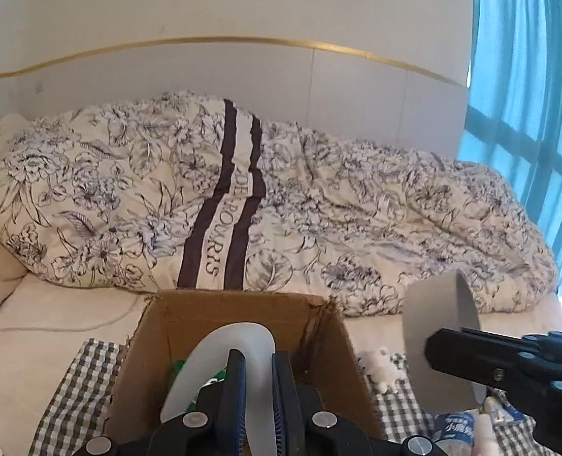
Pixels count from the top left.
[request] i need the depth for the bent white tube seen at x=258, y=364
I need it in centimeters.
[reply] 11.5 cm
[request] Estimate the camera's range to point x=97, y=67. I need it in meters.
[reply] 1.039 m
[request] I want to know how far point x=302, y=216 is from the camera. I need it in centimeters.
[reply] 78.7 cm
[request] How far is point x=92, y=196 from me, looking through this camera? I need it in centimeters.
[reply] 61.2 cm
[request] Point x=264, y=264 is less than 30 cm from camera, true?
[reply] No
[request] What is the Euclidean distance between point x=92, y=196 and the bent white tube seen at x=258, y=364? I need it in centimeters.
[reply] 65.9 cm
